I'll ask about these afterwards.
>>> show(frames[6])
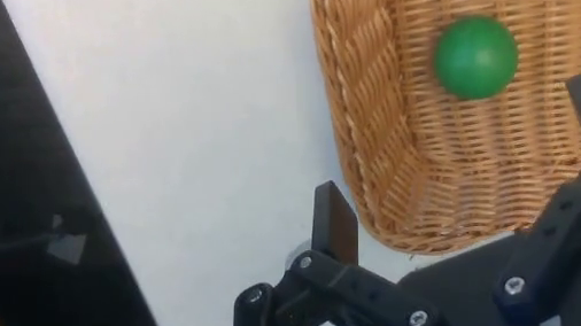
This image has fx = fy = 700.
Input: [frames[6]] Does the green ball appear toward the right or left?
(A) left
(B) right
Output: B
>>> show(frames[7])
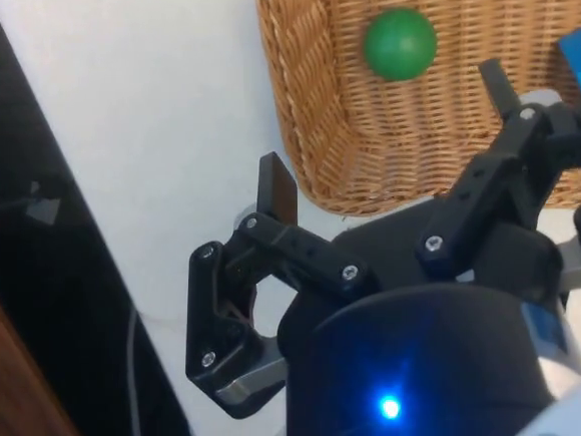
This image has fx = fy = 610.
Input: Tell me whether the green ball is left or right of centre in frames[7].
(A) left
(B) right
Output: B
